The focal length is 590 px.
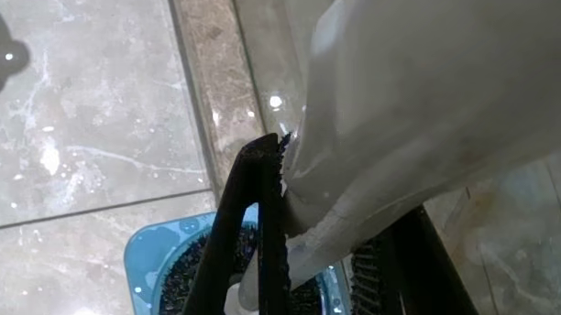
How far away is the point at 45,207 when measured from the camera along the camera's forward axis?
17.10 inches

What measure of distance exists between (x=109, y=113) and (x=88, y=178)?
54 mm

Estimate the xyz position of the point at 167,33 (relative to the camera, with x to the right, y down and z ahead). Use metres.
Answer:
(-0.092, -0.100, 0.478)

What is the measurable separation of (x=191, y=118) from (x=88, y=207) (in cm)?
10.3

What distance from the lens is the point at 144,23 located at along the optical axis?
0.479 m

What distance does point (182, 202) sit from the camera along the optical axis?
1.457 ft

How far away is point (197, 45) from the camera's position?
1.436 feet

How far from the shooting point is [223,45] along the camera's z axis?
445 millimetres

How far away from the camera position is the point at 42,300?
418 millimetres

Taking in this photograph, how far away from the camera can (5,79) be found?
45.1 centimetres

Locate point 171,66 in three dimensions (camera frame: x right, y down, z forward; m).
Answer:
(-0.087, -0.073, 0.473)

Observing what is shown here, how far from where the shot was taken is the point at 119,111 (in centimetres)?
46.0

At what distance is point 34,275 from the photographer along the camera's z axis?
16.59 inches

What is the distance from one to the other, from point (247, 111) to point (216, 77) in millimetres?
34

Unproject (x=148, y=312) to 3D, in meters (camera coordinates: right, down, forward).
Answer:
(-0.064, 0.075, 0.280)
